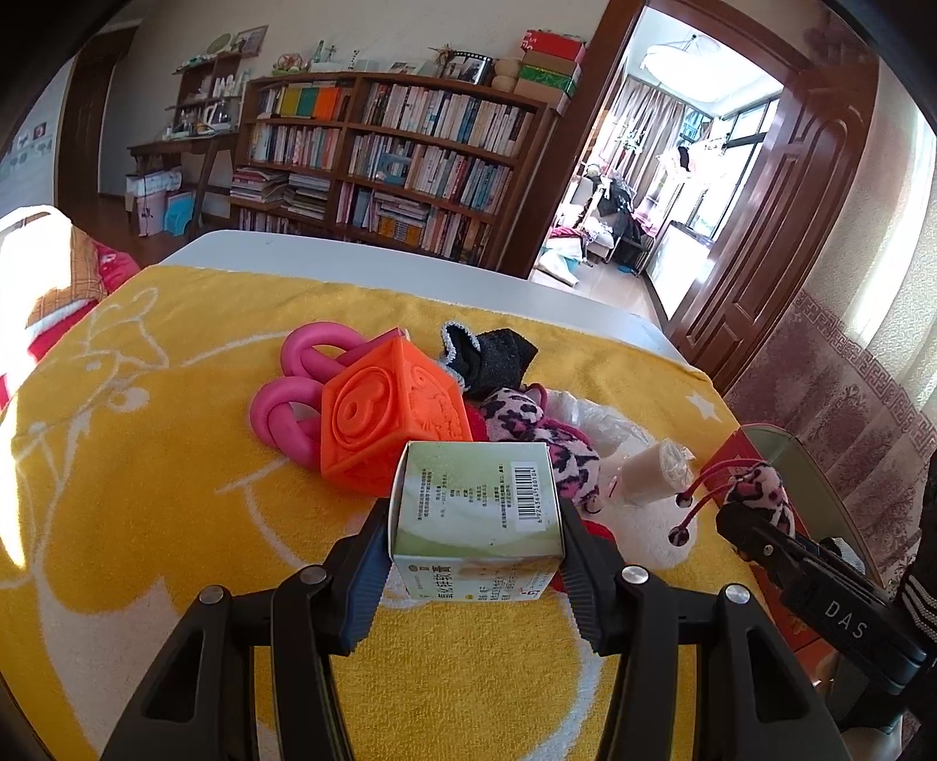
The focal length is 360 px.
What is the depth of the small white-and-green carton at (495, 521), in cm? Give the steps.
True size ≈ 5.0 cm
Edges: (389, 521), (559, 522)
Size in pixels = sqrt((559 - 389)^2 + (522 - 521)^2) = 170 px
Distance from the camera = focal length * true size / size in pixels = 360 * 5.0 / 170 = 10.6 cm
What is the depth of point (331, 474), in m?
0.148
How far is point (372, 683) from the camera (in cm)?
11.2
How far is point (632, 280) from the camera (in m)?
3.930
